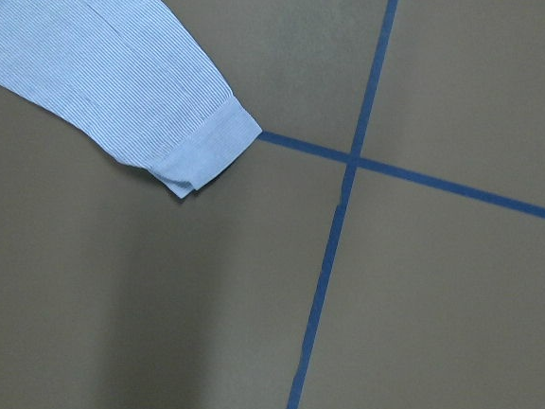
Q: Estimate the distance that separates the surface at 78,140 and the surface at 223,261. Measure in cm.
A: About 17.6 cm.
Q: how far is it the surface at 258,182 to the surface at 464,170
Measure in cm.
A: About 20.0 cm.
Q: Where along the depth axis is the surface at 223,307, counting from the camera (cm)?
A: About 40.3 cm.
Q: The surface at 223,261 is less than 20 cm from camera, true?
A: No.
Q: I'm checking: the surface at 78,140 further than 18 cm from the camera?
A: Yes.
